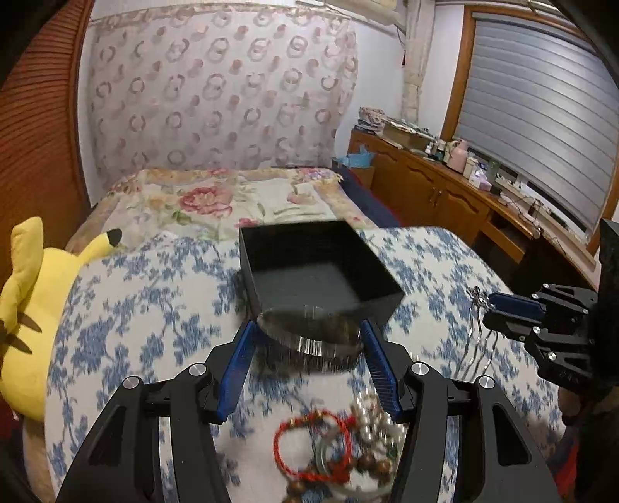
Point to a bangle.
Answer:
(309, 344)

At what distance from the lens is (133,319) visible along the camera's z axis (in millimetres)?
192

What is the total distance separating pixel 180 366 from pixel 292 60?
2.152 meters

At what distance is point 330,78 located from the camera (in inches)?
62.87

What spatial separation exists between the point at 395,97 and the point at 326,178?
1.425 meters

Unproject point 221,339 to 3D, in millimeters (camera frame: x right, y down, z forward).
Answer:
(-81, 70, 202)

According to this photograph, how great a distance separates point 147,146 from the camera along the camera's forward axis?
1426 millimetres

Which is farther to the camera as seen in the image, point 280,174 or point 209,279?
point 280,174

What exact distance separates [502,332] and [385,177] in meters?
1.861

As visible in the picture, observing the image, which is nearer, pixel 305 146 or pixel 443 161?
pixel 443 161

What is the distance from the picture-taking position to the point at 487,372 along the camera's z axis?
0.662 feet

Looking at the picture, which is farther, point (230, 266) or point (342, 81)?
point (342, 81)

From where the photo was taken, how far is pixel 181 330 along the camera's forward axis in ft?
0.654

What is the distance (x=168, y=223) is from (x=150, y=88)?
1414mm

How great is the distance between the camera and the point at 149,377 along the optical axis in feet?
0.506

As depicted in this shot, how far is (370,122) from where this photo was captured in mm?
1875

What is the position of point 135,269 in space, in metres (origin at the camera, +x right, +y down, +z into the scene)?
(-0.219, 0.007, 0.242)

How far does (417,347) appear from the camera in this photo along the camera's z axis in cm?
22.5
